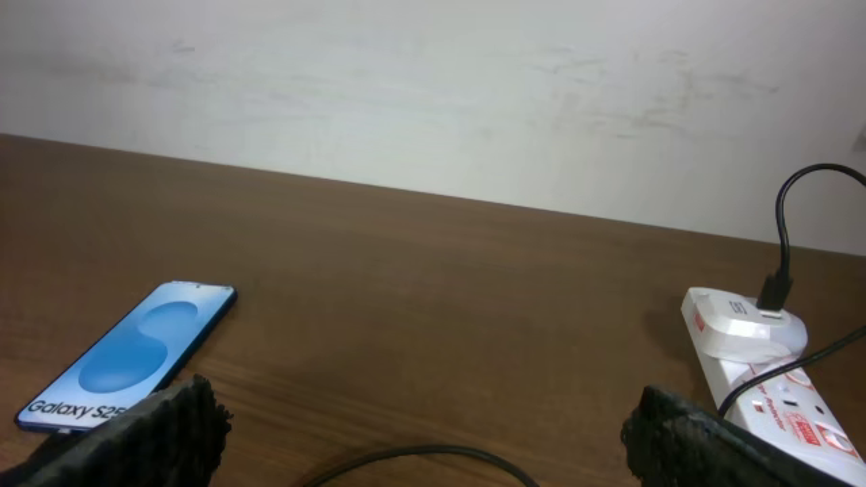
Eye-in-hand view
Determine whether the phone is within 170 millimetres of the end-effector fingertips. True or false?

false

